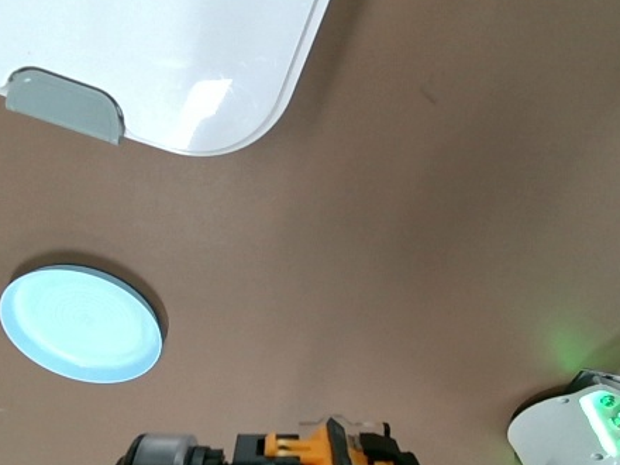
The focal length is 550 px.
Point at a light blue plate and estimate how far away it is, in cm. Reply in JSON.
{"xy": [72, 317], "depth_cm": 63.6}
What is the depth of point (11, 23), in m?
0.29
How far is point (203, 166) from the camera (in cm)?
50.7
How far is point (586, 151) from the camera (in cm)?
48.3
